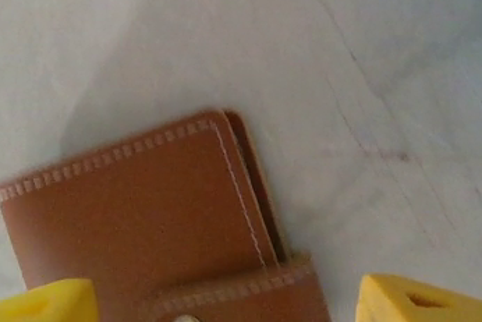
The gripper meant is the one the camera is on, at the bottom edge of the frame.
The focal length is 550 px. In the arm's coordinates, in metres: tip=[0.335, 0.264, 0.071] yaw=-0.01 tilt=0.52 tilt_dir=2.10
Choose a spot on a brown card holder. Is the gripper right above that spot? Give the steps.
Brown card holder: at (159, 216)
Spot straight below the gripper: (279, 232)
Gap right in the image ≈ -0.030 m
Gap up in the image ≈ 0.005 m
Image right, in the arm's axes = (cos(yaw), sin(yaw)) = (cos(-0.01), sin(-0.01)) = (1.000, -0.010)
Image up, in the arm's axes = (-sin(yaw), cos(yaw)) = (0.010, 1.000)
Move = gap right × image right + gap up × image up = -0.030 × (1.000, -0.010) + 0.005 × (0.010, 1.000) = (-0.030, 0.005) m
Target = tip + move = (0.335, 0.264) + (-0.030, 0.005) = (0.305, 0.269) m
Length of the move = √((-0.030)² + 0.005²) = 0.030 m
Lined up (within 0.02 m)? 0.030 ≥ 0.02, so no
